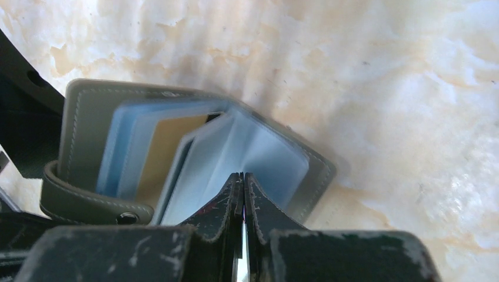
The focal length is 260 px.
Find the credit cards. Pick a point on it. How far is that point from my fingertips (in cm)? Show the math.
Where the fingertips would meet: at (242, 177), depth ≈ 14.9 cm
Credit cards: at (165, 147), depth ≈ 11.6 cm
Forward = object depth - fingertip depth = 11.6 - 14.9 = -3.3 cm
Right of the fingertips ≈ -3.5 cm
Down from the fingertips ≈ -1.8 cm
Total distance = sqrt(forward^2 + right^2 + down^2) = sqrt((-3.3)^2 + (-3.5)^2 + (-1.8)^2) = 5.1 cm
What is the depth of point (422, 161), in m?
0.114
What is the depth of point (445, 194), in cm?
11.1
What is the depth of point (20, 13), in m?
0.267
